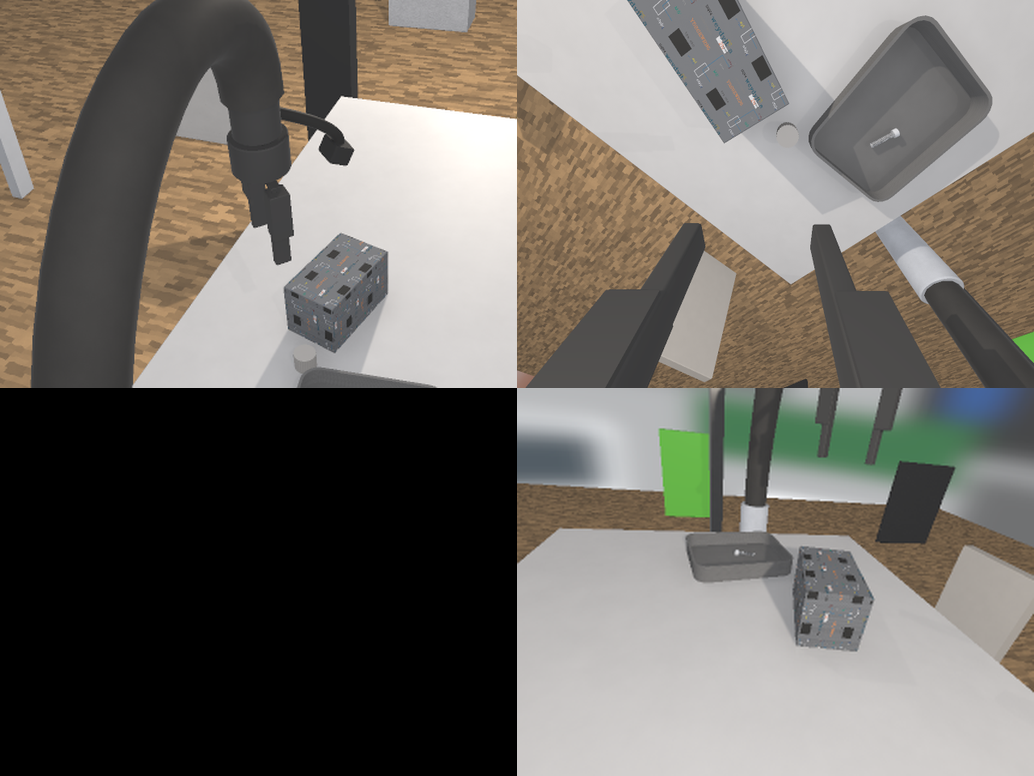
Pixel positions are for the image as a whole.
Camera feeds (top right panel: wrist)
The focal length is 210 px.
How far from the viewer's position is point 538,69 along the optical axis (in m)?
0.28

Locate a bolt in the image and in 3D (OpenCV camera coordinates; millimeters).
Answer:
(891, 134), at (170, -87, 302)

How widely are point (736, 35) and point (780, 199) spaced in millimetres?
240

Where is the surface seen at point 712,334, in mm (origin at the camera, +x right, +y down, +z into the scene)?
(-383, 863, 1269)

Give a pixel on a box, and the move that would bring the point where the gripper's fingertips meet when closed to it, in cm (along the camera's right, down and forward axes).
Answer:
[715, 59], offset (-4.7, -15.6, 7.0)

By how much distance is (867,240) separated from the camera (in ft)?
5.17

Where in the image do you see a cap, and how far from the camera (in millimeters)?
(787,135), 291 millimeters

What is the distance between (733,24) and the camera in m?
0.19

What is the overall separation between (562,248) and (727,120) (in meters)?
2.25

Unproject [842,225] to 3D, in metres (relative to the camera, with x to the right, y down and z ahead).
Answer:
(0.126, 0.060, 0.392)

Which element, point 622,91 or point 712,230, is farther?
point 712,230

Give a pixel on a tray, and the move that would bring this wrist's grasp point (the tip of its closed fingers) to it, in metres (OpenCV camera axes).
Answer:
(905, 101), offset (0.193, -0.157, 0.160)

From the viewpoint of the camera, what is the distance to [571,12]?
25.5 cm

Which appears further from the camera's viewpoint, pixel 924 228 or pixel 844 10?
pixel 924 228

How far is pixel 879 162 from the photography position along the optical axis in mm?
331

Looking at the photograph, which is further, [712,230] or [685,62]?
[712,230]

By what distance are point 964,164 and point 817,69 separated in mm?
282

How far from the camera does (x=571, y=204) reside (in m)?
1.47

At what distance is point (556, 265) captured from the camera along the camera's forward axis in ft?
5.74

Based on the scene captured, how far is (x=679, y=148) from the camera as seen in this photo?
0.33 meters

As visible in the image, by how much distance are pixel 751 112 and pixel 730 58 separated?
5.2 cm
